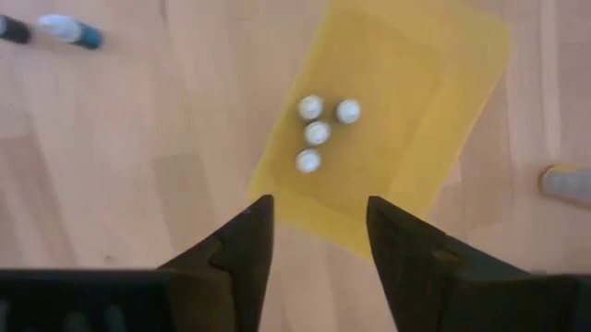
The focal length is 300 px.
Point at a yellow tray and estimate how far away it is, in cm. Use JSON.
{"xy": [388, 120], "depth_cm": 26.4}
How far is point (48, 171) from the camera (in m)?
0.266
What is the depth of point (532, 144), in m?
0.270
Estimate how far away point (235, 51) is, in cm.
25.1
